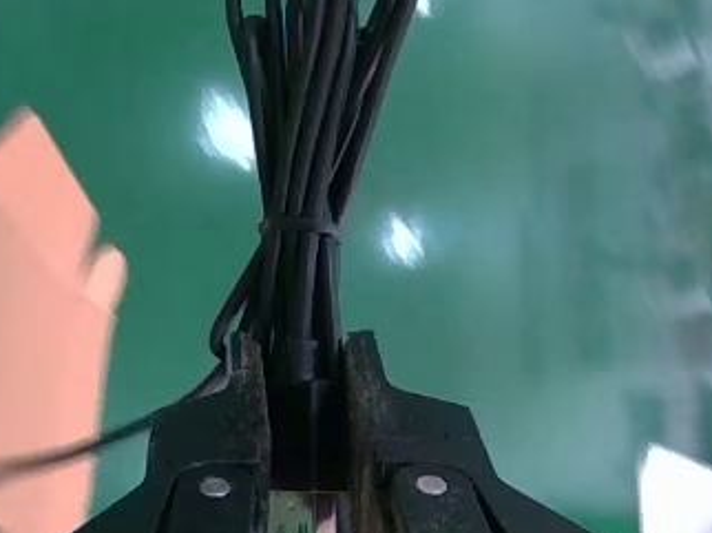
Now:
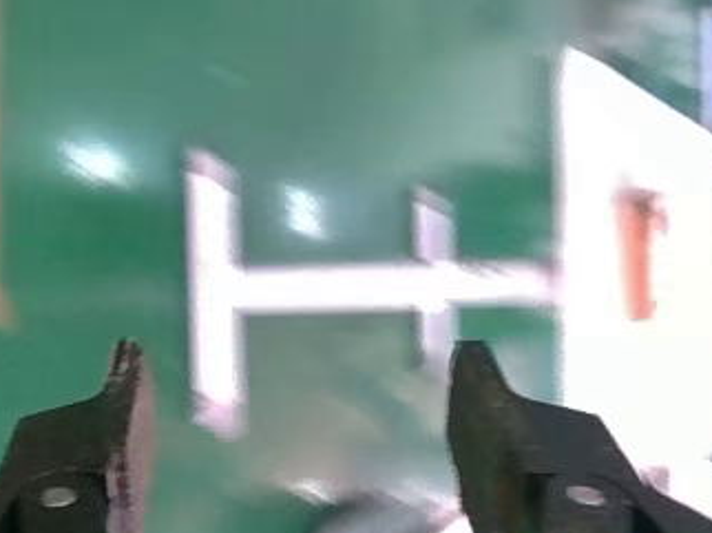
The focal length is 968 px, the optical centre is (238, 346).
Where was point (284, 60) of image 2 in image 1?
hidden
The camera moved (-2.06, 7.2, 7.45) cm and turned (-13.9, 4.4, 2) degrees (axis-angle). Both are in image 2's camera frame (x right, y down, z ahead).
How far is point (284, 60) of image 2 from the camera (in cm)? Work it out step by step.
Same point in image 1: hidden, so can't triangulate
Depth ~ 59.5 cm
